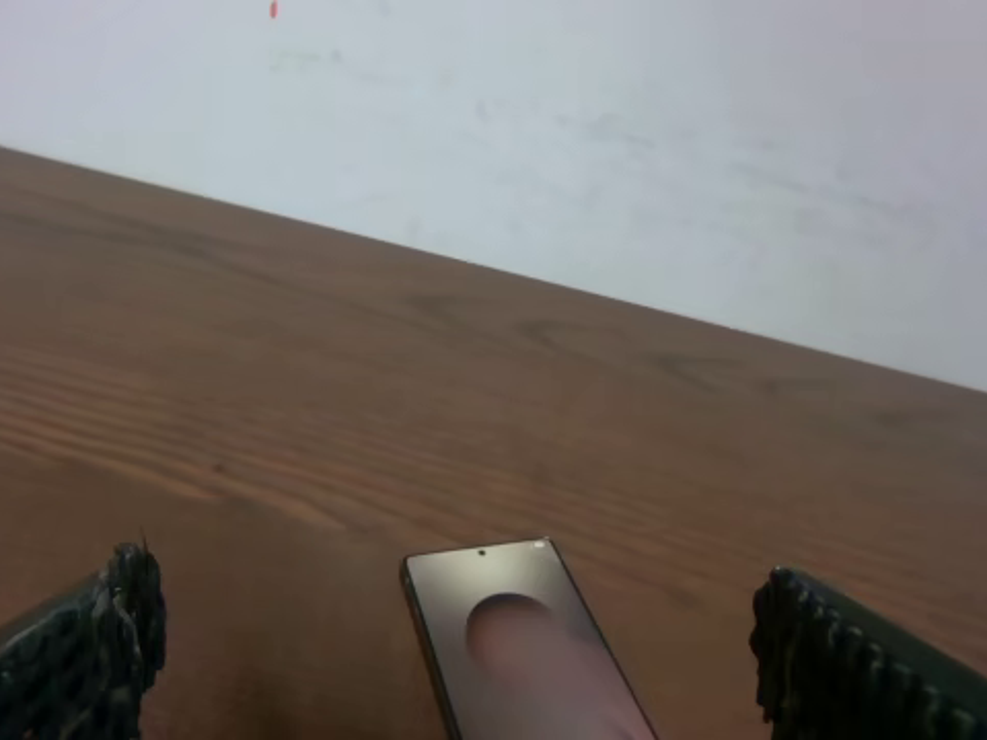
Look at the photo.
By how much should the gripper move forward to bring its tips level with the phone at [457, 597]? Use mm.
146
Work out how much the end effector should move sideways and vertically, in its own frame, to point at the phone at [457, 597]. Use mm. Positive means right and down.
[-6, 143]
